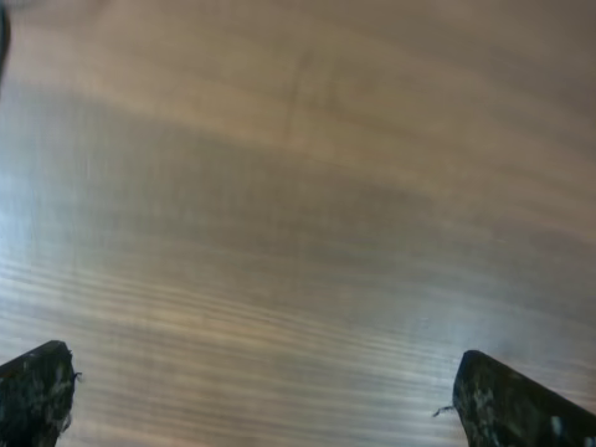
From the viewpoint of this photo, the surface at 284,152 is 32cm away.
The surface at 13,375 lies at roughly 7cm from the camera.
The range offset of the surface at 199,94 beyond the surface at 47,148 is 5cm.
